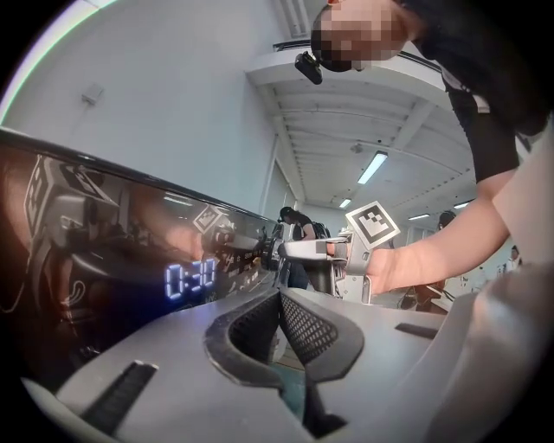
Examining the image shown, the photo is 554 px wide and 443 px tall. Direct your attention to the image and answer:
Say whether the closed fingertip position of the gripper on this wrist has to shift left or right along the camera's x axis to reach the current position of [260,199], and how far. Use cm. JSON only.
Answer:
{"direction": "left", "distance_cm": 26.1}

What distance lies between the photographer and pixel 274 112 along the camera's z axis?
162.9 centimetres

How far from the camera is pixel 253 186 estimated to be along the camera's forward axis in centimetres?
163.3

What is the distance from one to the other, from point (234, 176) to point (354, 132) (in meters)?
2.17

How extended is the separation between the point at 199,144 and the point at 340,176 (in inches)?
146.34

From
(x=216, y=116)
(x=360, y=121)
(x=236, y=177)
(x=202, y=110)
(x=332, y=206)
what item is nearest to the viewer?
(x=202, y=110)

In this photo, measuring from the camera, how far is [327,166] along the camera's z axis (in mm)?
3237

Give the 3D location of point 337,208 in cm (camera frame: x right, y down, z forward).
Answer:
(230.0, -51.9, 472.6)

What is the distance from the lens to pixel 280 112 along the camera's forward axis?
1.65 meters

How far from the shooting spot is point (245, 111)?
1.08m

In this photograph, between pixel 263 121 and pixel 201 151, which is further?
pixel 263 121

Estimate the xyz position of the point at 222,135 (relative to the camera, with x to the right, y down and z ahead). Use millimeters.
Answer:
(-454, -723, 929)

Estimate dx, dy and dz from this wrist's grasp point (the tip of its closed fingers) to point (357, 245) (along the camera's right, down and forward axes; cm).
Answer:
(10.6, -1.9, 5.8)

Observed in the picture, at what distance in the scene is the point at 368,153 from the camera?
2.21 metres

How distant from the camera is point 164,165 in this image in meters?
0.57

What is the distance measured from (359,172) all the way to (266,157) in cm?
266.7

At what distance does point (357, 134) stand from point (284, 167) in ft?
6.16

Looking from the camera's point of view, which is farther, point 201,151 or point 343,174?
point 343,174

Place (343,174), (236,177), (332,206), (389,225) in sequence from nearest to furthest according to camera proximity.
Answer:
(389,225)
(236,177)
(343,174)
(332,206)

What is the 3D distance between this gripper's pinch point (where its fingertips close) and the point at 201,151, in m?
1.03

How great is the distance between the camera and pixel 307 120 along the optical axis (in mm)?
1889

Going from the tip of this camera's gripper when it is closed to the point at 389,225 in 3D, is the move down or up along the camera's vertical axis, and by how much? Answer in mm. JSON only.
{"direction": "up", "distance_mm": 48}

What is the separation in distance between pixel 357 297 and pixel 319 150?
3149 millimetres

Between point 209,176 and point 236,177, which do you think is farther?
point 236,177

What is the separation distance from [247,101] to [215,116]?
53.0 centimetres

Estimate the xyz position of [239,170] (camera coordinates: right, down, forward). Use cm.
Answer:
(-39.4, -53.0, 128.0)

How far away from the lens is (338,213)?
468.9 cm
